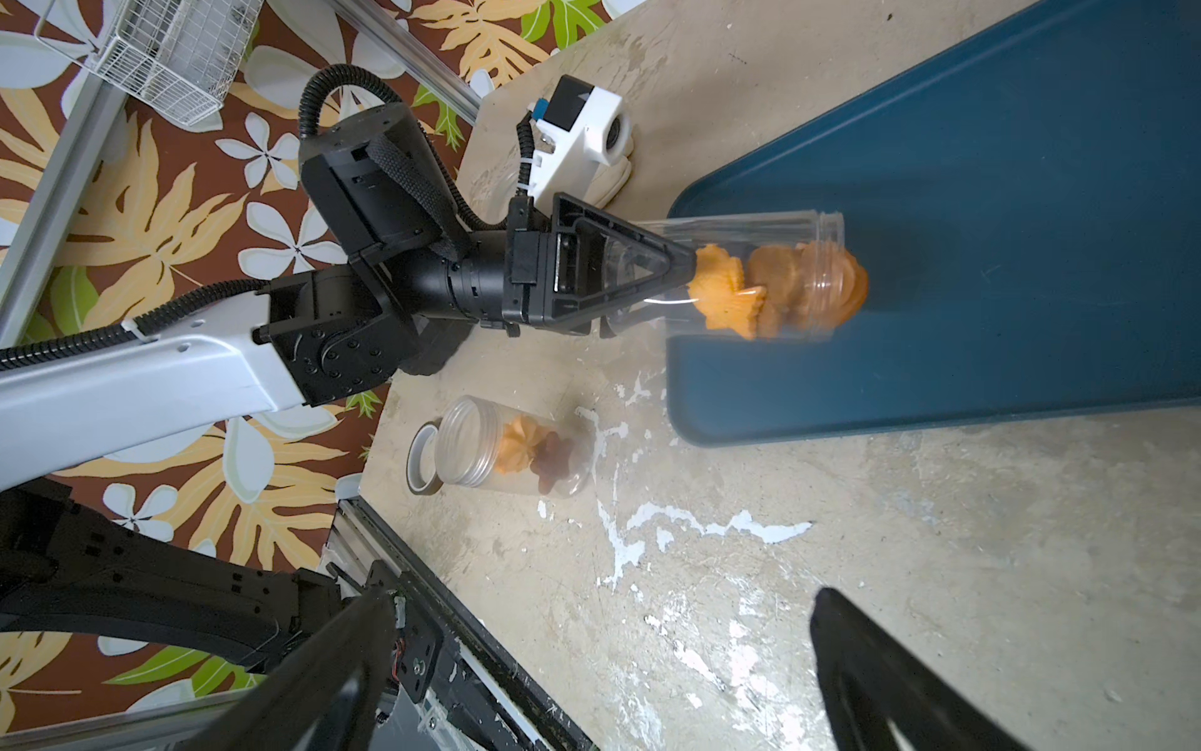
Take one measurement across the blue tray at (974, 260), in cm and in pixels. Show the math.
Physical span ≈ 22.0 cm
Opposite edges: (922, 63), (953, 425)
Apparent span = √((953 - 922)² + (425 - 63)²) = 363 px
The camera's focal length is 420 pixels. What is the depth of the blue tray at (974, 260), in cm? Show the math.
Depth = focal length × physical span / apparent span = 420 × 22.0 / 363 = 25.5 cm
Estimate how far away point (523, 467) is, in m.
0.339
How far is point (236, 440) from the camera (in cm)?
62.9
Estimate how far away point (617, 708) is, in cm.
31.5
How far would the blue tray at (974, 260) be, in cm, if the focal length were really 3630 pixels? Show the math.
Depth = focal length × physical span / apparent span = 3630 × 22.0 / 363 = 220.0 cm
